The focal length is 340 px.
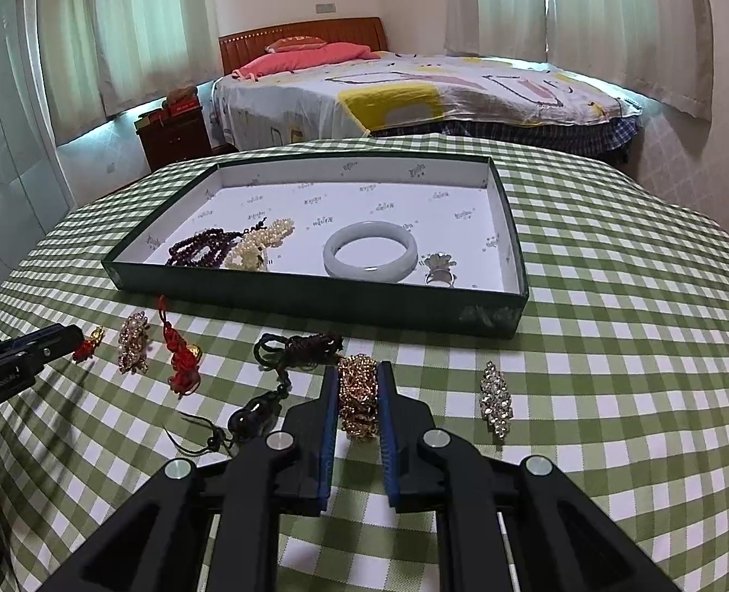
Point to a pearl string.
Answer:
(257,247)

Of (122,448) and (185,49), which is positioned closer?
(122,448)

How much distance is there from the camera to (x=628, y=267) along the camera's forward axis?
21.9cm

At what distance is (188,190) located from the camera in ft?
1.100

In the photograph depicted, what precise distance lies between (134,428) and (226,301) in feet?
0.355

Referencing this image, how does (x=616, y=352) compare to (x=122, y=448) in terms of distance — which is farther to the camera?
(x=616, y=352)

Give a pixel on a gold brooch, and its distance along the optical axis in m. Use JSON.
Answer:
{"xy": [359, 402], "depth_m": 0.111}

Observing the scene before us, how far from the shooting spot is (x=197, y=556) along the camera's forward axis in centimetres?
4.5

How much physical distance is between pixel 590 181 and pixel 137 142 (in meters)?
2.698

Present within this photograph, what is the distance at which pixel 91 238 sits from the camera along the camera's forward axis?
1.190ft

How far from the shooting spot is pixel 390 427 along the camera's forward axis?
0.078 metres

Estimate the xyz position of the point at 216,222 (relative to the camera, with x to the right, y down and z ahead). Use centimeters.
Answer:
(-15.5, -7.7, 32.1)

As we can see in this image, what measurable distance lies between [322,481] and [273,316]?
160mm

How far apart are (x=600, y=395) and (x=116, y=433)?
0.928 feet

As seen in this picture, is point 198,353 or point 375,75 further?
point 375,75

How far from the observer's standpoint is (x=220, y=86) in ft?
5.444

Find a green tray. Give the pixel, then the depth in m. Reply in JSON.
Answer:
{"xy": [311, 296], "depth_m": 0.192}

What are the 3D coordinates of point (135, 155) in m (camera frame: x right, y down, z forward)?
(-1.725, -1.067, 1.915)

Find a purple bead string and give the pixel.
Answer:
(200,247)

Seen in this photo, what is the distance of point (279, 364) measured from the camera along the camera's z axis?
176mm

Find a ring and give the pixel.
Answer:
[439, 269]

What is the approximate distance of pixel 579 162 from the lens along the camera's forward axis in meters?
0.444

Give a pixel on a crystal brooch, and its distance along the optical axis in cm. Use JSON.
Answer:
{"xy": [496, 405], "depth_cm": 14.5}
